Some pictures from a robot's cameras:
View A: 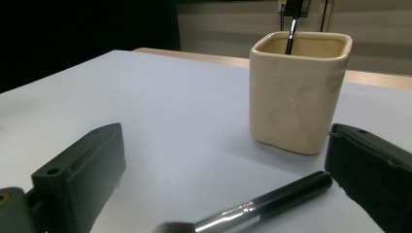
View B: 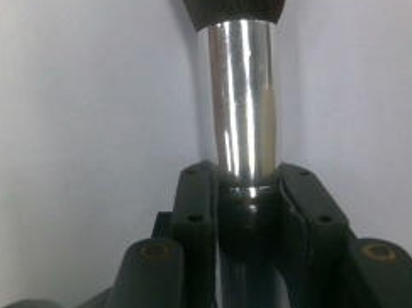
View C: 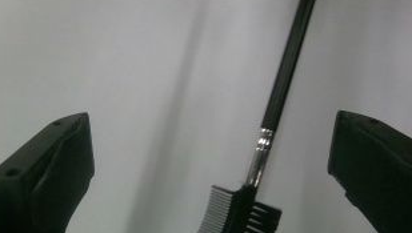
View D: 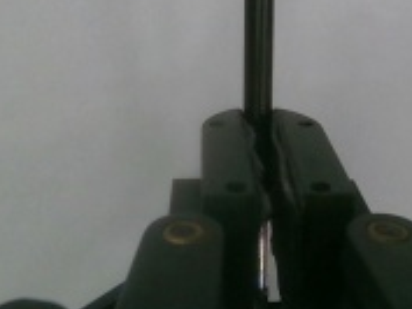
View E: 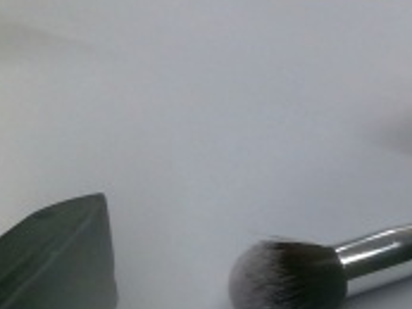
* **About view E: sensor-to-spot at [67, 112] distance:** 32.0 centimeters
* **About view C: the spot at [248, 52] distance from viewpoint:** 17.8 centimeters
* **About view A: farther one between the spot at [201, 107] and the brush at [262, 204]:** the spot at [201, 107]
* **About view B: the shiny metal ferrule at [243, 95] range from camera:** 8.2 centimeters
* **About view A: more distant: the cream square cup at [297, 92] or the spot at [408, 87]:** the spot at [408, 87]
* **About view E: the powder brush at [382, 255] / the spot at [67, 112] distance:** 20.8 centimeters
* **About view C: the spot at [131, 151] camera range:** 15.8 centimeters
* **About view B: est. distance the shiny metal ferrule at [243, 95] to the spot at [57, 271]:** 7.8 centimeters
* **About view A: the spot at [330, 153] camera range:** 8.5 centimeters
